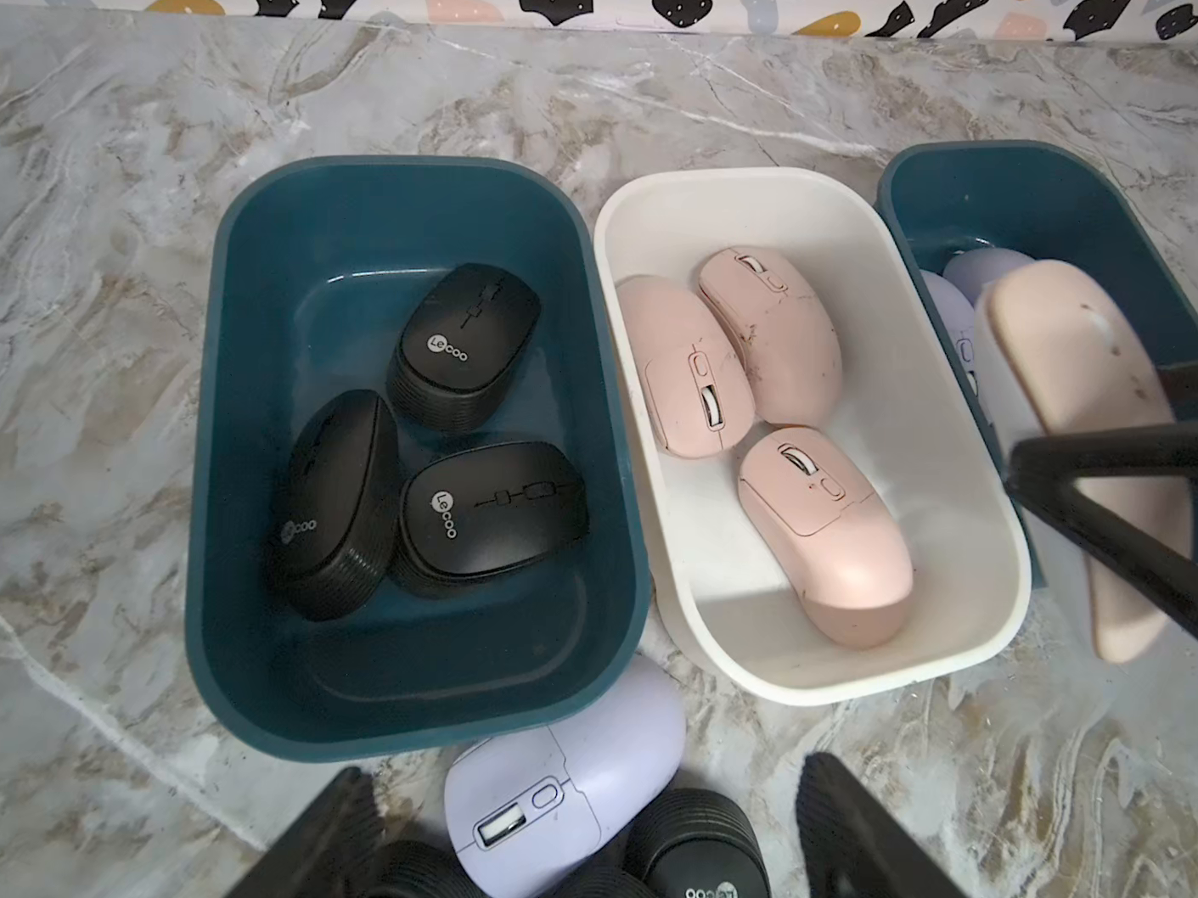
Q1. Is the breadth of the black mouse at (464, 335) smaller than 40 mm?
A1. no

Q2. What size is the black mouse at (464, 335) along its longest edge?
A2. roughly 91 mm

Q3. Hey, how wide's the pink mouse at (816, 508)?
A3. roughly 57 mm

